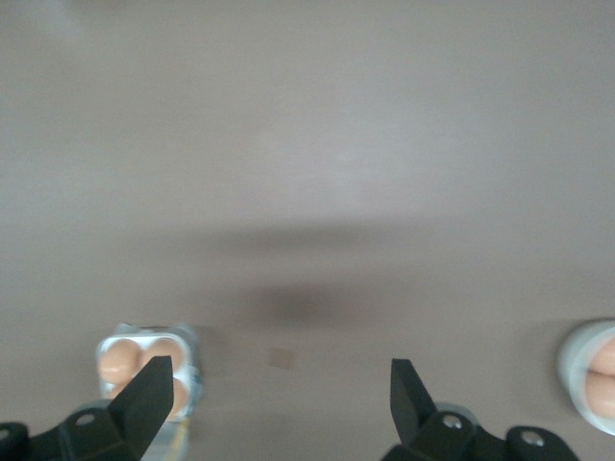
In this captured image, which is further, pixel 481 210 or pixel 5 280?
pixel 5 280

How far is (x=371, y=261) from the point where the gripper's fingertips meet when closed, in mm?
266

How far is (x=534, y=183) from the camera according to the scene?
0.40 meters

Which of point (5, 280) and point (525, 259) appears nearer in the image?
point (525, 259)

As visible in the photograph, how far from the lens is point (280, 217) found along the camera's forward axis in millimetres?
418

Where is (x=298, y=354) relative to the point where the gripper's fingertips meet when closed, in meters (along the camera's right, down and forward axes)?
(-0.003, 0.083, 0.268)

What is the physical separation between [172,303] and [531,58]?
0.48 m

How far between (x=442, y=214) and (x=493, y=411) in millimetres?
234

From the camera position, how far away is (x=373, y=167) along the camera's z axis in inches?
15.97

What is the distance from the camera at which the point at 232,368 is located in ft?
1.44

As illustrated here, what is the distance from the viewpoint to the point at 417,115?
39.7 centimetres

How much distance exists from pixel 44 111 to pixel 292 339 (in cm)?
38.7

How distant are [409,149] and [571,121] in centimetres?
17.0

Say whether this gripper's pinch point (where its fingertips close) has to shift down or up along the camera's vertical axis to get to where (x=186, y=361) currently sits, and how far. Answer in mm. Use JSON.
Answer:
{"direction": "down", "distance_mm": 83}

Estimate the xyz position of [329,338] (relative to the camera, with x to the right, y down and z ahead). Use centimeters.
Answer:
(2.2, 12.3, 42.8)

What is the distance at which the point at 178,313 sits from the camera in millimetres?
436

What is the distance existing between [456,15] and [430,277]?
0.28 m

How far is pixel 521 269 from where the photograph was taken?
15.93 inches

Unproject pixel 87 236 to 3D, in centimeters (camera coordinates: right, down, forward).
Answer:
(-26.1, 0.6, 43.4)

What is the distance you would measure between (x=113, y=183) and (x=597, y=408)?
565 mm

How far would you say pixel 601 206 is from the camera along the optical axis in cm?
39.3

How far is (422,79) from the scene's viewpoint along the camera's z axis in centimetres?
39.3

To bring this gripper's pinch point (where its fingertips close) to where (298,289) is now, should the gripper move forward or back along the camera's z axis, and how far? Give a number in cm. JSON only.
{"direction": "forward", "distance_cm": 26.1}

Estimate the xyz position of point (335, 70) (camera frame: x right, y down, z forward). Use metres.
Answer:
(0.028, -0.174, 0.398)
